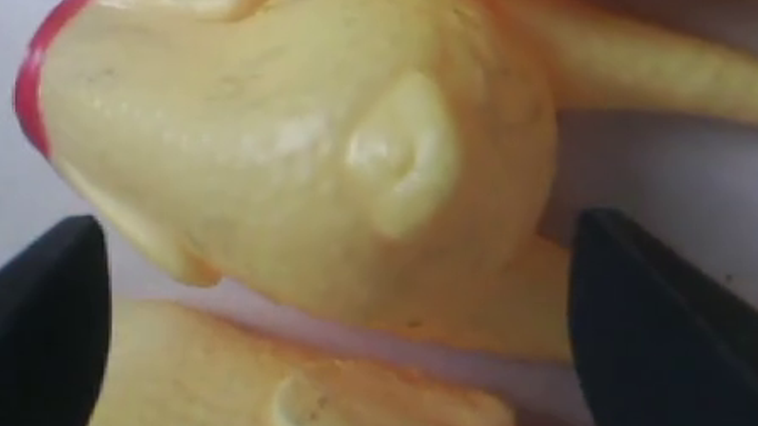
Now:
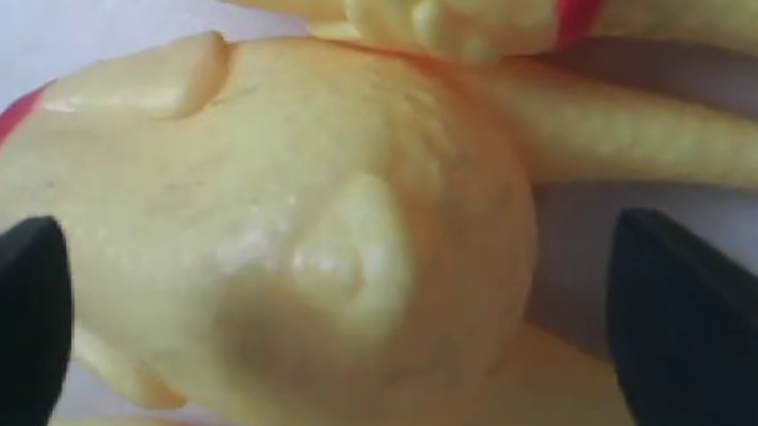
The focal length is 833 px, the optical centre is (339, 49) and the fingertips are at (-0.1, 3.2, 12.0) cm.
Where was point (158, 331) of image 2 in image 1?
[212, 204]
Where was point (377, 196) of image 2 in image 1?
[429, 92]
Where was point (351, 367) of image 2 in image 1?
[395, 241]
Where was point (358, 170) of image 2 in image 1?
[412, 69]
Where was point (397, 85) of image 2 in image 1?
[446, 1]
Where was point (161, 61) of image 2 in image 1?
out of view
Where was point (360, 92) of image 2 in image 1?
[412, 3]
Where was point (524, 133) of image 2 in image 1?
[554, 58]
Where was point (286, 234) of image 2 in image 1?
[344, 119]
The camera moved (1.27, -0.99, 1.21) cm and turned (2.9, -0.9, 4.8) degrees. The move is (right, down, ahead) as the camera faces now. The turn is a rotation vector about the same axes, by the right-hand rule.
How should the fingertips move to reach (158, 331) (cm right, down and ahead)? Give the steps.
Match in image 1: (212, 204)
Lens distortion: small
Corrected for the turn = (212, 204) rotated by (-2.9, 0.9, -4.8) degrees = (239, 257)
Disparity in x = 239 - 158 = 81 px
Pixels from centre = 239 - 339 = -100 px
Depth = (focal length × move right - pixels from centre × move ahead) / disparity = (833 × 1.27 - (-100) × 1.21) / 81 = (1057.91 - (-121)) / 81 = 1178.91 / 81 = 14.6 cm
Right of the camera = (x - centre x) × depth / focal length = (158 - 339) × 14.6 / 833 = -3.2 cm
Down from the camera = (y - centre y) × depth / focal length = (331 - 49) × 14.6 / 833 = 4.9 cm
Offset = (right, down, depth) - fingertips = (-3.2, 4.9, 14.6) - (-0.1, 3.2, 12.0) = (-3.1, 1.7, 2.6) cm
Would the fingertips close on that exact spot? no
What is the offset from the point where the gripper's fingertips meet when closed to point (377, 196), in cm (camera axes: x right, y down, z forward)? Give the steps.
Match in image 1: (429, 92)
Lens distortion: small
Corrected for the turn = (429, 92) rotated by (-2.9, 0.9, -4.8) degrees = (448, 126)
Disparity in x = 448 - 377 = 71 px
Pixels from centre = 448 - 339 = 109 px
Depth = (focal length × move right - pixels from centre × move ahead) / disparity = (833 × 1.27 - 109 × 1.21) / 71 = (1057.91 - 131.89) / 71 = 926.02 / 71 = 13.0 cm
Right of the camera = (x - centre x) × depth / focal length = (377 - 339) × 13.0 / 833 = 0.6 cm
Down from the camera = (y - centre y) × depth / focal length = (196 - 49) × 13.0 / 833 = 2.3 cm
Offset = (right, down, depth) - fingertips = (0.6, 2.3, 13.0) - (-0.1, 3.2, 12.0) = (0.7, -0.9, 1.0) cm
Would the fingertips close on that exact spot? maybe
